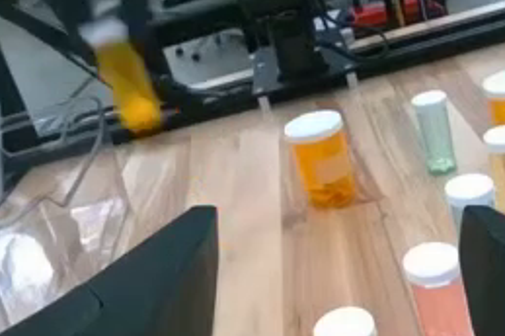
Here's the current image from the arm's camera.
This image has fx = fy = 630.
narrower than 6 cm, the bottle seen at 326,161?
[A] Yes [B] No
=> A
Give me the longest visible dimension of the bottle seen at 326,161.
[A] 6.3 cm [B] 12.4 cm [C] 4.4 cm [D] 8.8 cm
=> D
From the camera, how far is the bottle seen at 326,161?
[A] 30.8 cm [B] 9.6 cm [C] 17.2 cm [D] 55.0 cm
=> D
